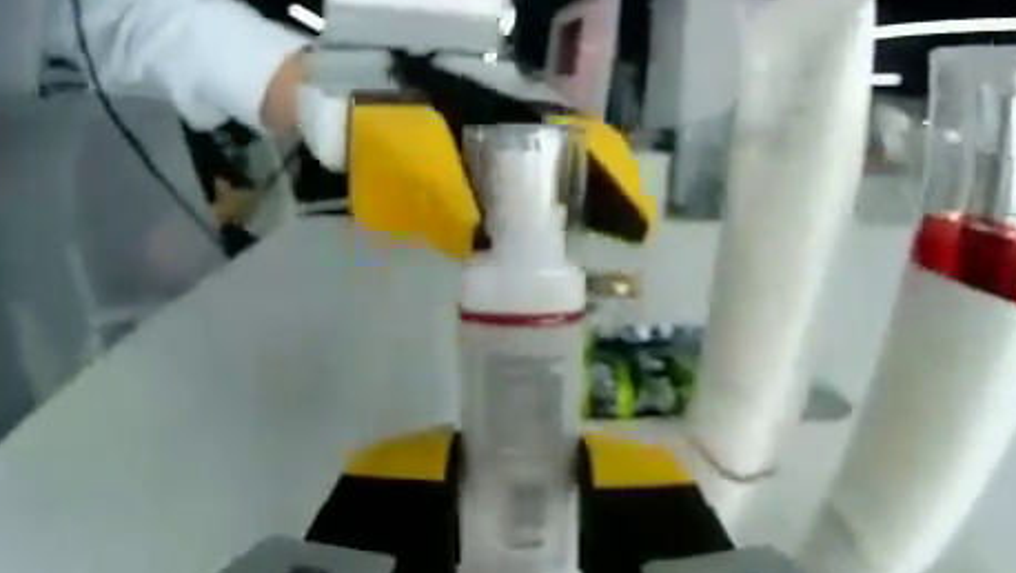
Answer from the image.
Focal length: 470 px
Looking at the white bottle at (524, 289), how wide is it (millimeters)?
25 millimeters
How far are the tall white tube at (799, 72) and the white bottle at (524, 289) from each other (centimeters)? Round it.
10 centimeters
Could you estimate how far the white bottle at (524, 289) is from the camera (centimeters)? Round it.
9 centimeters
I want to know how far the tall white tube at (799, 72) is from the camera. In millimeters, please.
115 millimeters
